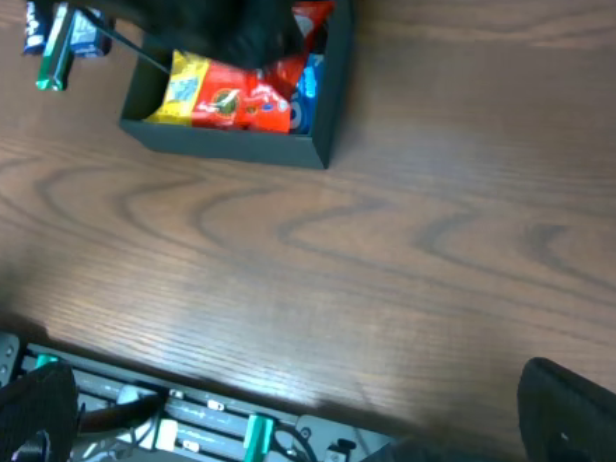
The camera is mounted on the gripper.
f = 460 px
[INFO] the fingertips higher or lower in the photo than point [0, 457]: higher
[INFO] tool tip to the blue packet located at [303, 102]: 14.8 in
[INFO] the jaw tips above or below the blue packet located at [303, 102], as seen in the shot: below
